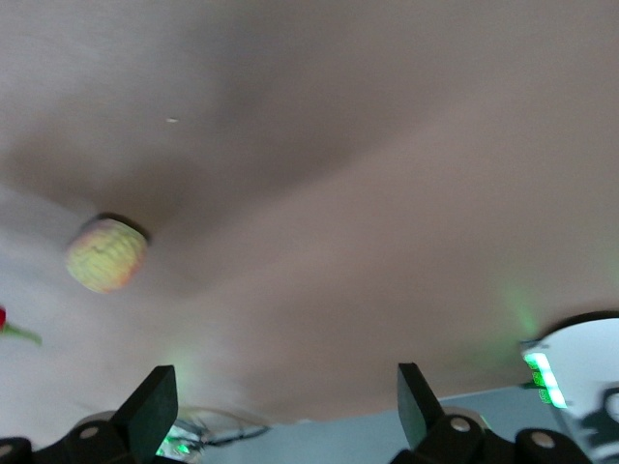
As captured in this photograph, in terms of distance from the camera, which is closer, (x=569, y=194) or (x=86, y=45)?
(x=86, y=45)

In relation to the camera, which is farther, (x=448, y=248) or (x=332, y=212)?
(x=448, y=248)

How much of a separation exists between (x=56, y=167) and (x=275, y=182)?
0.21 m

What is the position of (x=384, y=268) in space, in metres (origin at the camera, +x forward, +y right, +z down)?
(0.447, 0.086, 0.041)

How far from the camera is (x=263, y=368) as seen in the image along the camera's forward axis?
2.265 feet

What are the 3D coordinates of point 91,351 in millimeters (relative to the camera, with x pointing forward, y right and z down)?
(671, -399, 213)

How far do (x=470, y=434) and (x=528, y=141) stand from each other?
283mm

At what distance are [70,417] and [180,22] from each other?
113.4cm

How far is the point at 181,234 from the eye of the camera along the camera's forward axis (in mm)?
418

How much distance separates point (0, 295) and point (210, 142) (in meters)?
0.45

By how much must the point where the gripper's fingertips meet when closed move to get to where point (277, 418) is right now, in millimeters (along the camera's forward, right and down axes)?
(761, -76, 399)

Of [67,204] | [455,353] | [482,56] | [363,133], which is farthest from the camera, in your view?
[455,353]

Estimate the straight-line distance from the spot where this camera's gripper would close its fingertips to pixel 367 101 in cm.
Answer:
21.2

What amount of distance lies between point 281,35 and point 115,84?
138mm

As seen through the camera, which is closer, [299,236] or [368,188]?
[368,188]

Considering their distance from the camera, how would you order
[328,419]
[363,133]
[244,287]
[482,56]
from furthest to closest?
[328,419] > [244,287] > [363,133] > [482,56]

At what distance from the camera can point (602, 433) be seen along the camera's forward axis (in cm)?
44.9

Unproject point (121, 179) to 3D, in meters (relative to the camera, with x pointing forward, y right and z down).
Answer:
(0.361, -0.185, -0.053)

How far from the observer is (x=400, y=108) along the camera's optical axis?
0.960 feet

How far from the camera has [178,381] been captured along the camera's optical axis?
30.04 inches

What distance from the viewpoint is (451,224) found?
38.7cm

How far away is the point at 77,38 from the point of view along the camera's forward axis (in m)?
0.26

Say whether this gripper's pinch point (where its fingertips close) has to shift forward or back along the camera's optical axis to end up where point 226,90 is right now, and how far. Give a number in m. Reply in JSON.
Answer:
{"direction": "forward", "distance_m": 0.125}

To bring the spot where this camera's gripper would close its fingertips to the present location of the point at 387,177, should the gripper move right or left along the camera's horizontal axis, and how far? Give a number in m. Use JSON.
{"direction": "right", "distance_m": 0.080}

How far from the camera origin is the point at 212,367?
70.1 centimetres

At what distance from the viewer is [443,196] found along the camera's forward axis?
1.178ft

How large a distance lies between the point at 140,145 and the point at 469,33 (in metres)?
0.28
